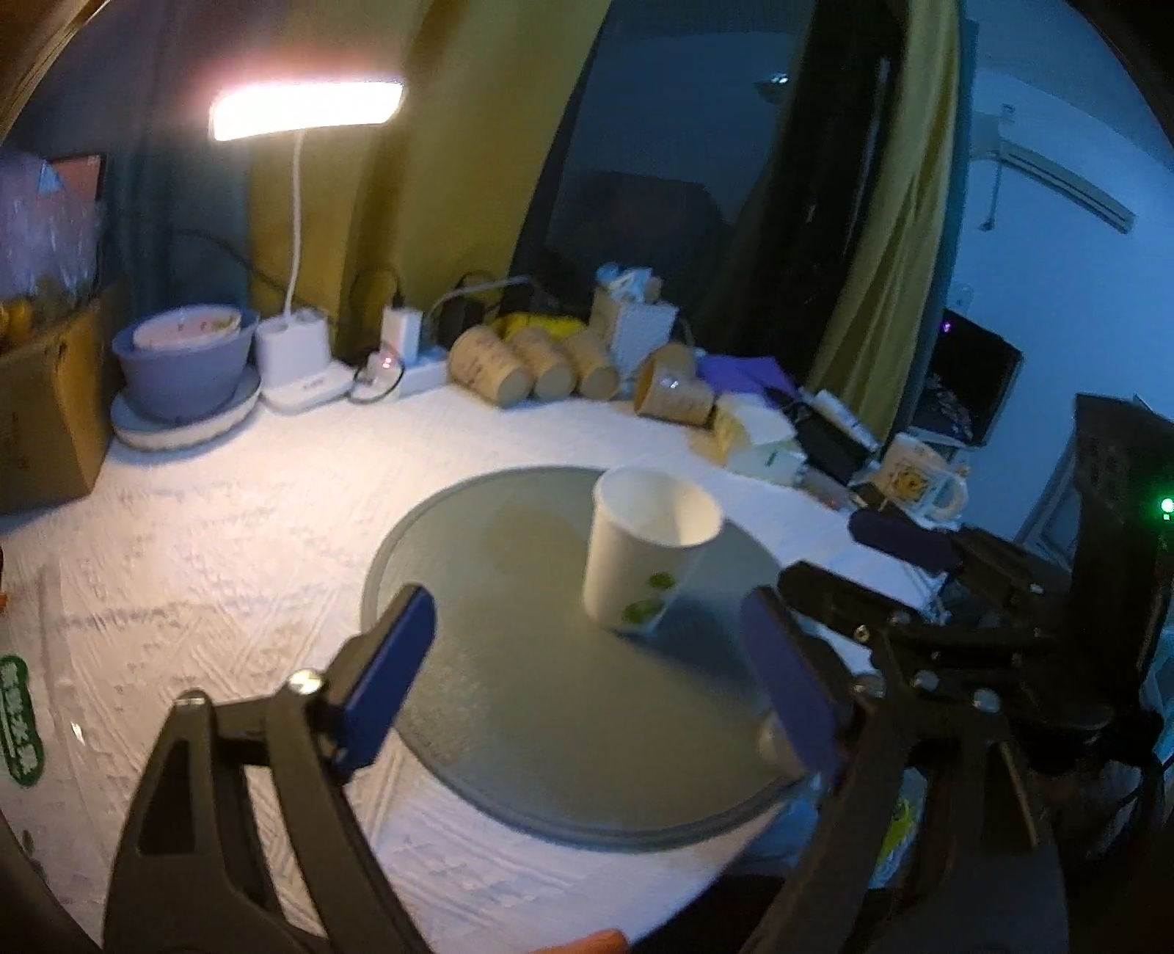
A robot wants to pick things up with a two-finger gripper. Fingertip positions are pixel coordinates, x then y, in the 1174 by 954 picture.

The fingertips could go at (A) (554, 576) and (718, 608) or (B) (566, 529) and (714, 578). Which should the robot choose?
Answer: B

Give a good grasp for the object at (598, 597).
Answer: [[573, 513], [715, 570]]

